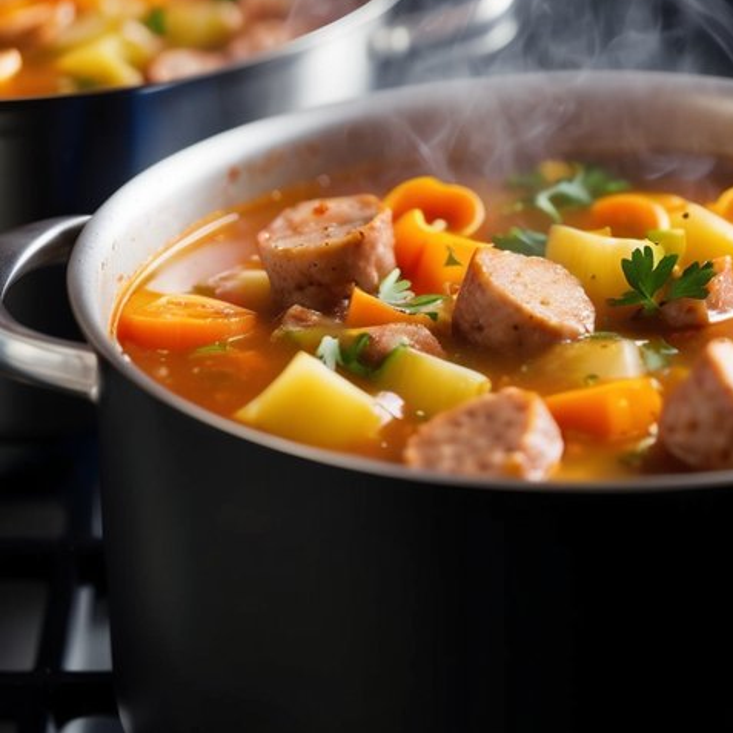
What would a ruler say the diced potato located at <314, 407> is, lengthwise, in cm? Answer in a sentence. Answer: The estimate for the length of the diced potato located at <314, 407> is 2.8 cm.
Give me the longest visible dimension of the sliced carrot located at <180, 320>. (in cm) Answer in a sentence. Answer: In the real world, the longest dimension of the sliced carrot located at <180, 320> is about 3.1 cm.
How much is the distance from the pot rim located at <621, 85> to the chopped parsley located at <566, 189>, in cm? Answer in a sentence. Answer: The estimated distance from the chopped parsley located at <566, 189> to the pot rim located at <621, 85> is 3.6 cm.
